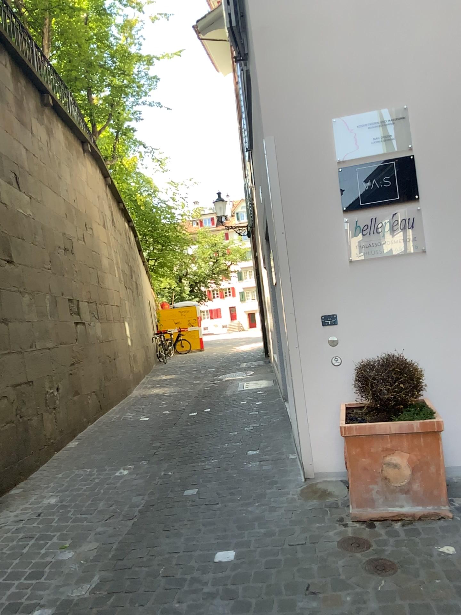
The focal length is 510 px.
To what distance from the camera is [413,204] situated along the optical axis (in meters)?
3.45

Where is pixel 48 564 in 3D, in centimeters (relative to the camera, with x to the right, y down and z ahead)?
(-104, 147, 289)

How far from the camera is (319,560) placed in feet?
8.33

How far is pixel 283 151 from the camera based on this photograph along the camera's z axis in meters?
3.67

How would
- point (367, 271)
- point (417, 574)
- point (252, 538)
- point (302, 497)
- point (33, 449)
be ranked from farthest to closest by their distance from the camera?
point (33, 449) → point (367, 271) → point (302, 497) → point (252, 538) → point (417, 574)

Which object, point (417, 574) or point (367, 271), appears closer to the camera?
point (417, 574)

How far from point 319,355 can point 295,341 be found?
0.20 meters

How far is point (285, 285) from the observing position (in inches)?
146

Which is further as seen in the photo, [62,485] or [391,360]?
[62,485]

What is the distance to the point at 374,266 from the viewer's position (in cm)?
352

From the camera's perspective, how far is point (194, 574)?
257 centimetres

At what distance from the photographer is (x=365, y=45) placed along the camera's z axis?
11.6ft

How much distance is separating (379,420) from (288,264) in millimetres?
1254

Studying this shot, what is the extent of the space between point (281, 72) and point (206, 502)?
121 inches

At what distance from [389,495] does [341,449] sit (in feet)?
2.04

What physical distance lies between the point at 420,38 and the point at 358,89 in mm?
512

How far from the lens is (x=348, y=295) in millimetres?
3566

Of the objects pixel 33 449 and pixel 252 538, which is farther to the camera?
pixel 33 449

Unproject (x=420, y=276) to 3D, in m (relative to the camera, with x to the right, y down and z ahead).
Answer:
(1.28, -0.20, 3.45)

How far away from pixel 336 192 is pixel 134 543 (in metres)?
2.62

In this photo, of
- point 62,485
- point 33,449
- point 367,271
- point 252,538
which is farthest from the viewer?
point 33,449

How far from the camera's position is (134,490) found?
3.91 metres

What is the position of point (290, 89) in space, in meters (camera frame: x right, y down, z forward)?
(0.43, -1.56, 3.66)
